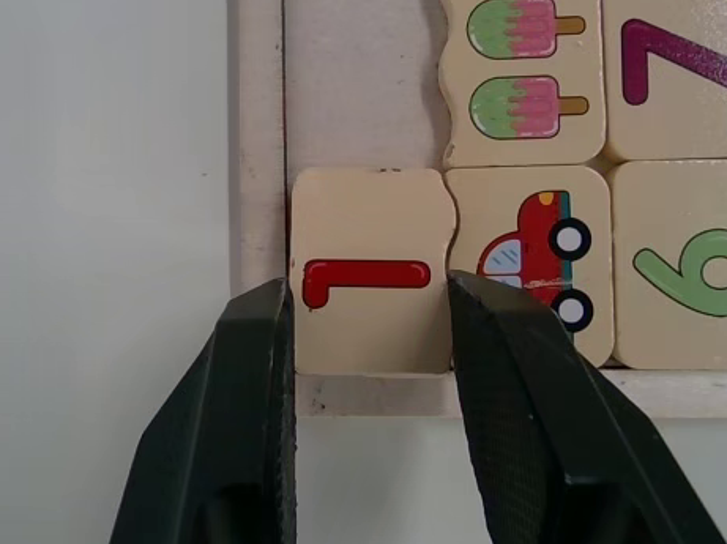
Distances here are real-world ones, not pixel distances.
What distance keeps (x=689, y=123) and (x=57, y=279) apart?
0.381 feet

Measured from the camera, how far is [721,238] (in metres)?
0.11

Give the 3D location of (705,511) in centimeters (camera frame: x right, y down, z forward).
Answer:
(3.1, 2.2, 6.1)

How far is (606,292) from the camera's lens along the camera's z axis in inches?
4.32

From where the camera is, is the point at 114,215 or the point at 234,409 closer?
the point at 234,409

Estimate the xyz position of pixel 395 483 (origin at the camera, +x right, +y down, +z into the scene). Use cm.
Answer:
(0.5, 3.7, 11.3)

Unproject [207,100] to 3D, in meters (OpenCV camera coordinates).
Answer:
(-0.029, -0.031, 0.110)

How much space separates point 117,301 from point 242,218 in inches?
1.10

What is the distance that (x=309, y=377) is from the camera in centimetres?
11.1

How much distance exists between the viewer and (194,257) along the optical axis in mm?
111

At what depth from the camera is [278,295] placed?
8.9cm

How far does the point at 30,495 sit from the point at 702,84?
14.1cm

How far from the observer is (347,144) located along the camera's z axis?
0.11 metres

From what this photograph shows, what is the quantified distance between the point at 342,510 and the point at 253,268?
0.05 metres

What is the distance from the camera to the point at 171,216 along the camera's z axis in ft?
0.36

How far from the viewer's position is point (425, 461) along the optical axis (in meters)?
0.11

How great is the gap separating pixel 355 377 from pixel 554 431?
5.0 cm

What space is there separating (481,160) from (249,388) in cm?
6.1

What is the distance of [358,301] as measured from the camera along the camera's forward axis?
102 mm

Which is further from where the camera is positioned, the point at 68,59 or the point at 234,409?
the point at 68,59
